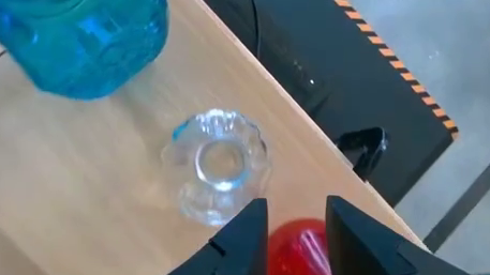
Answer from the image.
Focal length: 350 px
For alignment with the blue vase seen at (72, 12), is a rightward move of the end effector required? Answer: No
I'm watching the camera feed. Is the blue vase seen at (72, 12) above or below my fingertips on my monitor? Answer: Above
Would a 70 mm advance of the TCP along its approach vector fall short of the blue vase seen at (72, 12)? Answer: No
